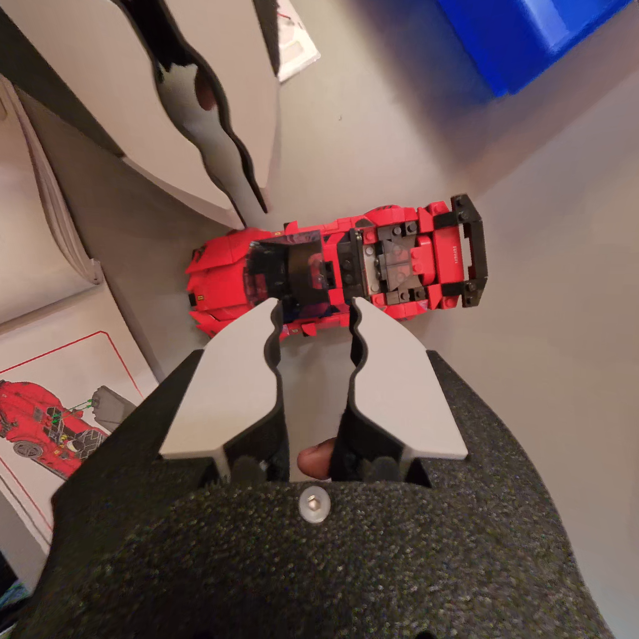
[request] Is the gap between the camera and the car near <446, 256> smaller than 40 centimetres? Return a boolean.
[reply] True
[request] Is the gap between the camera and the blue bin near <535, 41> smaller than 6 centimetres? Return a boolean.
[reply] False
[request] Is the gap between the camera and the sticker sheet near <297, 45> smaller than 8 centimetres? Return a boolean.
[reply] False
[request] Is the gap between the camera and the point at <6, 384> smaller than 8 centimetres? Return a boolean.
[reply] False
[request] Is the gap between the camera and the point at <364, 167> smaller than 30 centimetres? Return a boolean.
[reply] True
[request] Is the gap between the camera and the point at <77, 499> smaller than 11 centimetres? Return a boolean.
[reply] True
